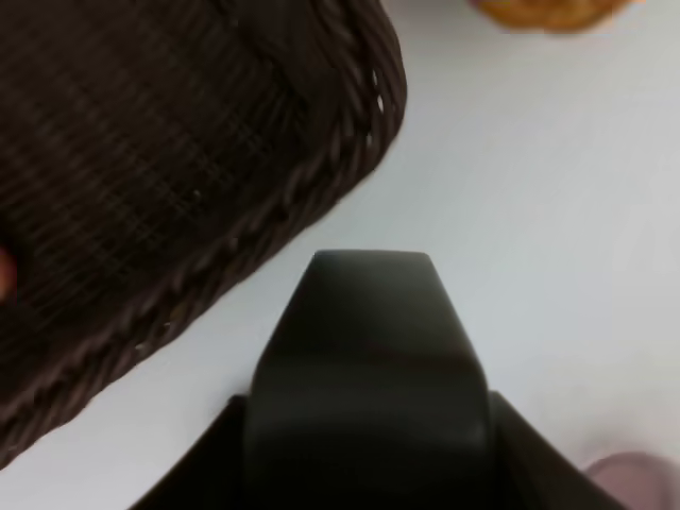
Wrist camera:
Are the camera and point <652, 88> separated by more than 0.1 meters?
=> Yes
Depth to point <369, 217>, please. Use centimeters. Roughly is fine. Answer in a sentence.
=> The depth of point <369, 217> is 30 centimeters.
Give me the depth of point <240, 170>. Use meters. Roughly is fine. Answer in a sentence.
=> Along the camera's viewing axis, point <240, 170> is 0.27 meters out.
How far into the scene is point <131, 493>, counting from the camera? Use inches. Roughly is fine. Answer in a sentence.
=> In this image, the depth of point <131, 493> is roughly 14 inches.
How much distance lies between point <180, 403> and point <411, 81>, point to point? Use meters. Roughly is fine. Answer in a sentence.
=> Between point <180, 403> and point <411, 81>, the distance is 0.20 meters.
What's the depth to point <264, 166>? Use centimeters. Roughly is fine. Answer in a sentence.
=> The z-distance from the camera to point <264, 166> is 27 centimeters.
